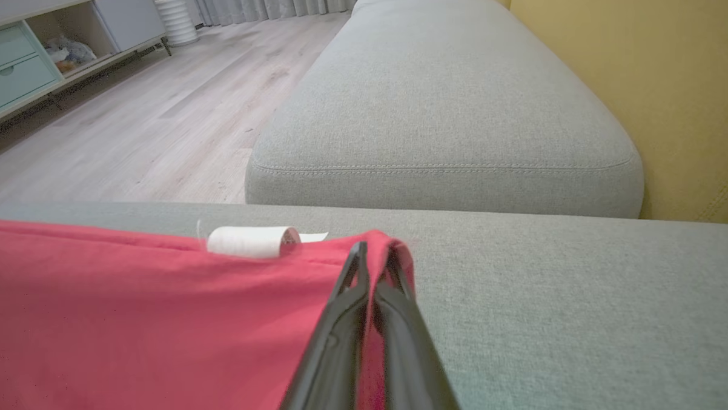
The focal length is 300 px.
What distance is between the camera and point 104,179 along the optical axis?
1111mm

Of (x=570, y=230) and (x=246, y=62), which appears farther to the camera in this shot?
(x=246, y=62)

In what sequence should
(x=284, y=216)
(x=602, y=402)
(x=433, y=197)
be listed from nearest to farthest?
(x=602, y=402)
(x=284, y=216)
(x=433, y=197)

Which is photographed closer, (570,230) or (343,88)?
(570,230)

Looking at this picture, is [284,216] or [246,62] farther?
[246,62]

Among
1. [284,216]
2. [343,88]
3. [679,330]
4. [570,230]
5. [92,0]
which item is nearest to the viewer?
[679,330]

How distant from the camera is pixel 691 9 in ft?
1.062

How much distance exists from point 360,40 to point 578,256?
2.307ft

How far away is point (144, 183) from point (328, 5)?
9.098 ft

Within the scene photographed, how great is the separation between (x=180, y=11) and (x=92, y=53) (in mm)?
870

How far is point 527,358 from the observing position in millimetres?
148

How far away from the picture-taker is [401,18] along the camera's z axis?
2.792 ft

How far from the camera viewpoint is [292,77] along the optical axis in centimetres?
171.6

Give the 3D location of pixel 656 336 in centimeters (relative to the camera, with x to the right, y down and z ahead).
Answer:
(16.1, 7.2, 15.1)

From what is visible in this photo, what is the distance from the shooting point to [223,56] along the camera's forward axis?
225.2cm

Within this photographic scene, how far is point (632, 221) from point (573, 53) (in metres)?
0.516

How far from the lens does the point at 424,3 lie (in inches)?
39.73

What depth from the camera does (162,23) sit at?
2.369 m

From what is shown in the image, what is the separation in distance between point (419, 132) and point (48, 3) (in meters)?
2.826

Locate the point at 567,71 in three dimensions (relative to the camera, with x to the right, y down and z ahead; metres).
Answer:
(0.350, -0.229, 0.513)

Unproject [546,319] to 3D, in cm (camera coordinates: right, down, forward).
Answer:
(10.6, 6.6, 16.5)

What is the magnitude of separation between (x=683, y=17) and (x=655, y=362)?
426 mm

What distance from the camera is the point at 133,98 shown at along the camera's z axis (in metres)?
1.788
